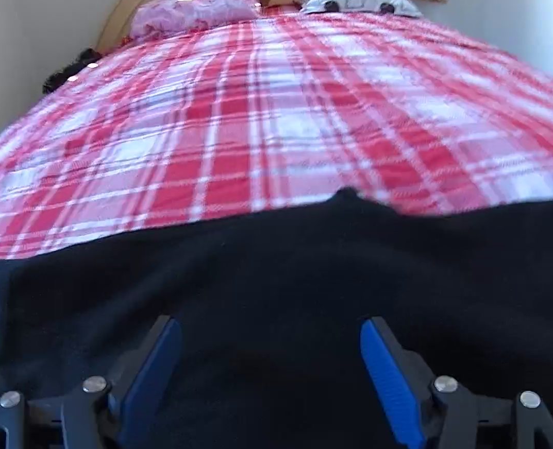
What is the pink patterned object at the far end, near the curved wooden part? A pillow
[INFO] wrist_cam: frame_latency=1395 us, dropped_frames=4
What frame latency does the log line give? 1395 us
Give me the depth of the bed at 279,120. Maybe 296 millimeters.
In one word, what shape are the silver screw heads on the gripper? Round
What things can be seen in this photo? A bed with a plaid cover, a pink pillow, a white and black item near the pillow, a black cloth, and two gripper fingers.
